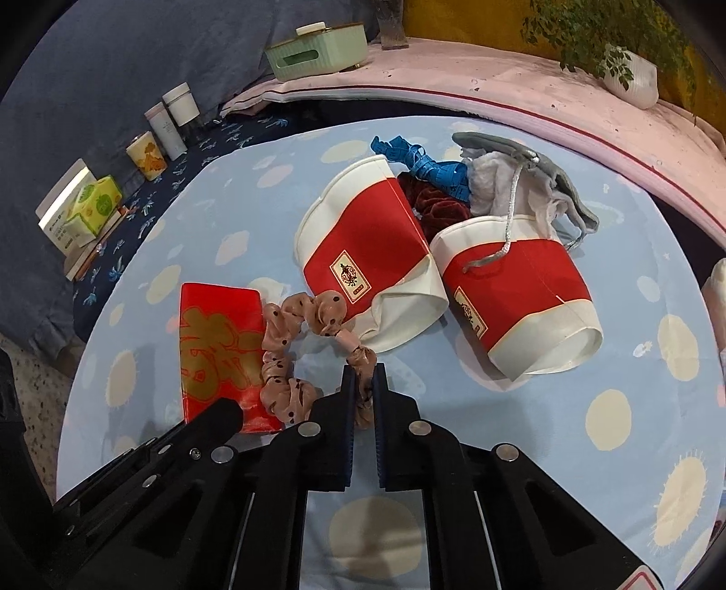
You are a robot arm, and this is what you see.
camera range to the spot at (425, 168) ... 169 mm
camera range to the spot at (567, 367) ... 116 mm
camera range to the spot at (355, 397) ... 100 mm
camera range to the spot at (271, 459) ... 63 mm
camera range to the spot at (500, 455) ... 63 mm
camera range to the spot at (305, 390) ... 133 mm
